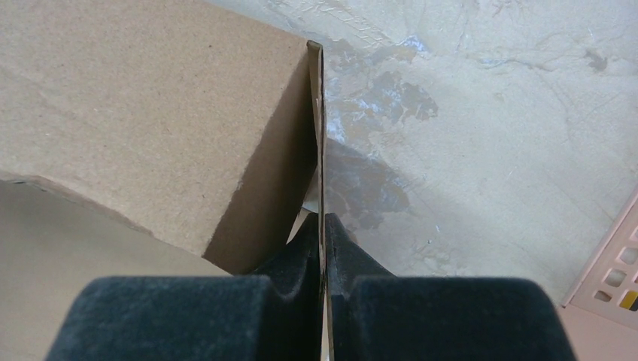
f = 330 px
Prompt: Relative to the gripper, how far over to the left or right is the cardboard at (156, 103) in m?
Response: left by 0.046 m

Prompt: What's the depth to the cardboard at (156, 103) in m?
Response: 0.091 m

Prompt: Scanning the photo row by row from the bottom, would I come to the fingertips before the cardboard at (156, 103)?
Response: yes

